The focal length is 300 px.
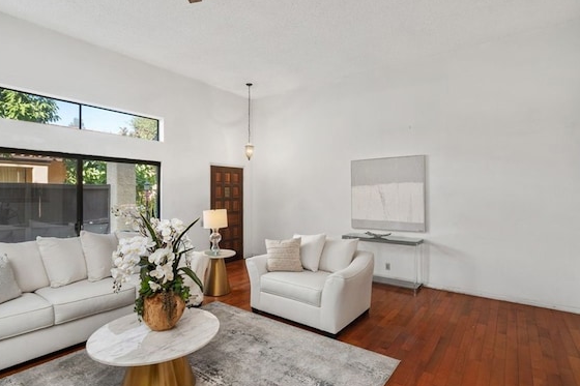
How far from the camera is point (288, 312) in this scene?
3.27 m

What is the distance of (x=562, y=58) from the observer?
3.78 m

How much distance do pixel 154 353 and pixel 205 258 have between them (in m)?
2.09

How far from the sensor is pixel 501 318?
3505mm

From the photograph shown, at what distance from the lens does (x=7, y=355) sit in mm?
2298

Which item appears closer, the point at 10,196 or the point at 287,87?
the point at 10,196

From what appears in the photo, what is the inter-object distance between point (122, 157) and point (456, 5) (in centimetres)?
477

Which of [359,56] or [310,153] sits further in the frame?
[310,153]

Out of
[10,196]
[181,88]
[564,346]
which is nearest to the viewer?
[564,346]

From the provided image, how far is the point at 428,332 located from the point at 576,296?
2.07m

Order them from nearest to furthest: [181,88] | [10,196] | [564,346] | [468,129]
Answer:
[564,346] → [10,196] → [468,129] → [181,88]

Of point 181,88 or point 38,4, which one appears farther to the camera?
point 181,88

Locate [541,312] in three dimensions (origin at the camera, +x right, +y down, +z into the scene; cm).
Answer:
(302, 143, 369)

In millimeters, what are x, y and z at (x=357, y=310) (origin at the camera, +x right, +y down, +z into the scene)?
(741, 1297, 3317)

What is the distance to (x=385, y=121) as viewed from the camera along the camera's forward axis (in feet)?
16.6

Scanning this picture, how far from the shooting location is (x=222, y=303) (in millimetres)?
3847

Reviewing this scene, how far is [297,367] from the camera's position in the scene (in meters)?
2.42

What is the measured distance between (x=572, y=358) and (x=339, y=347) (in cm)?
197

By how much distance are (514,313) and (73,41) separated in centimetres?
658

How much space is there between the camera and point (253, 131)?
6.73 m

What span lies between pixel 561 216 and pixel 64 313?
543cm

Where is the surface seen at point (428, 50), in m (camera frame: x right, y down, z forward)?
(1.99, -2.06, 4.45)

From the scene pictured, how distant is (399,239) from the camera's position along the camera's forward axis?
4.59 metres
